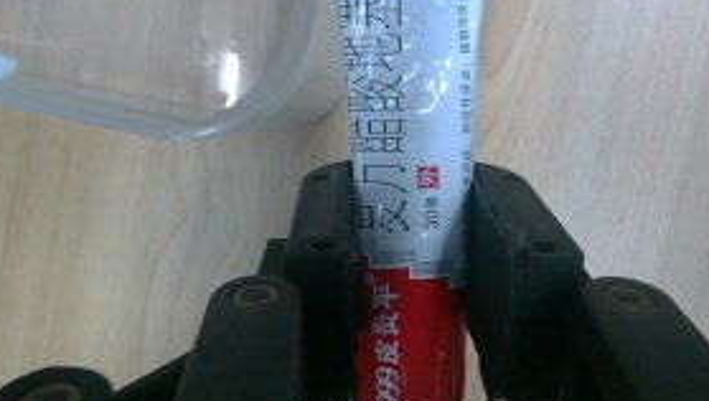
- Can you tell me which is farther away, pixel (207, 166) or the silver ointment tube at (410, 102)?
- Pixel (207, 166), it's more distant.
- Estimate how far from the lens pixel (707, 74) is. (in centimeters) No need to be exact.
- It's roughly 21 cm from the lens.
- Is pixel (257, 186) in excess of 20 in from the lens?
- No.
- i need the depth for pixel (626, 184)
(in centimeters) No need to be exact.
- 22 cm or so.
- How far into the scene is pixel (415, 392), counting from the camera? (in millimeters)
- 97 mm, roughly.
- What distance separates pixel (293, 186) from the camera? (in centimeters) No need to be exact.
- 24 cm or so.
